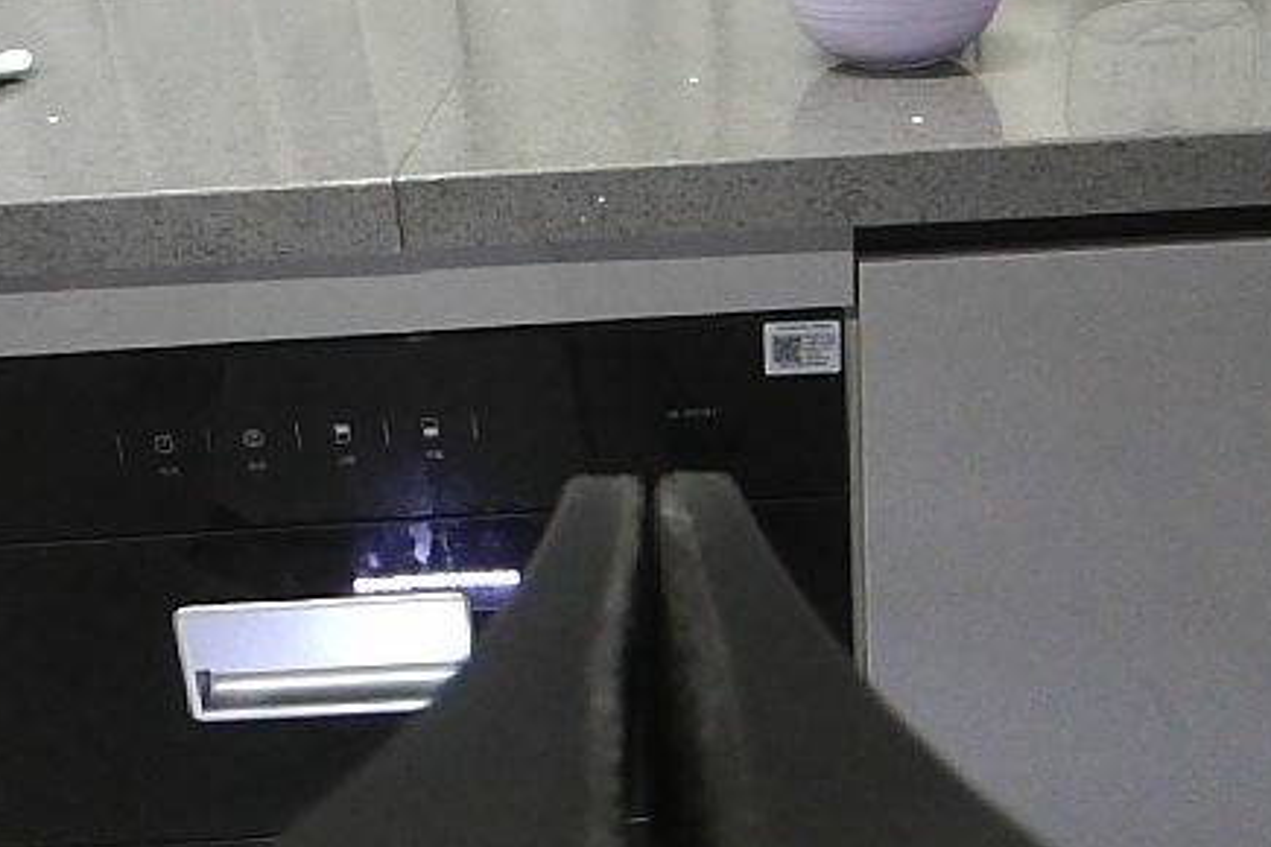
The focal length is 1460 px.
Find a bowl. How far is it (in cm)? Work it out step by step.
Position in the image: (883, 4)
Opposite edges: (793, 7), (994, 7)
Size in pixels = 994 - 793 = 201 px
Actual size ≈ 11.4 cm
Distance = focal length × actual size / size in pixels = 1460 × 11.4 / 201 = 82.8 cm
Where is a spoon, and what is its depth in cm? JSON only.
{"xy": [16, 62], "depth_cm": 99.3}
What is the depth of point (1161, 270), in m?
0.743
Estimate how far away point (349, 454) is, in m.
0.789
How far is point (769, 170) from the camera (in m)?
0.716
